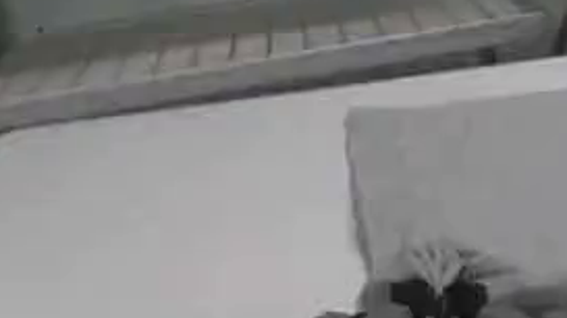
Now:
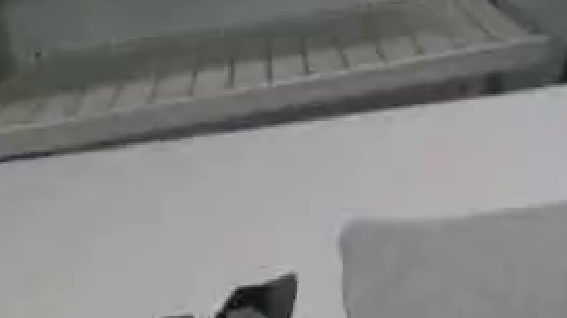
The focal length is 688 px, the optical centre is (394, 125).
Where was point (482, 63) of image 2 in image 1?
[477, 38]
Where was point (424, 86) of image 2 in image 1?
[421, 60]
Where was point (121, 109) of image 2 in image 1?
[126, 81]
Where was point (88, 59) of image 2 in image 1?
[89, 33]
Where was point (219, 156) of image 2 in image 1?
[229, 123]
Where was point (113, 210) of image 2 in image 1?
[131, 172]
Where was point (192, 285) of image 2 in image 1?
[212, 237]
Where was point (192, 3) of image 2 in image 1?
out of view
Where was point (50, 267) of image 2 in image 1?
[76, 222]
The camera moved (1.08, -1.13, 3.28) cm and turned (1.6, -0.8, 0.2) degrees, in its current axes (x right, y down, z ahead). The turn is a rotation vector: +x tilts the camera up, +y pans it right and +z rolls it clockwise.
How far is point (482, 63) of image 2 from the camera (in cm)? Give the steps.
Same point in image 1: (477, 38)
Lens distortion: small
Without the rotation = (477, 38) rotated by (-1.6, 0.8, -0.2) degrees = (486, 57)
Shift in y = 57 - 63 = -6 px, too small to triangulate
Depth by eye ≈ 101.5 cm
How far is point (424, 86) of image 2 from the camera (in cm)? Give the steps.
Same point in image 1: (421, 60)
Lens distortion: small
Without the rotation = (421, 60) rotated by (-1.6, 0.8, -0.2) degrees = (430, 79)
Shift in y = 79 - 86 = -7 px, too small to triangulate
Depth by eye ≈ 104.0 cm
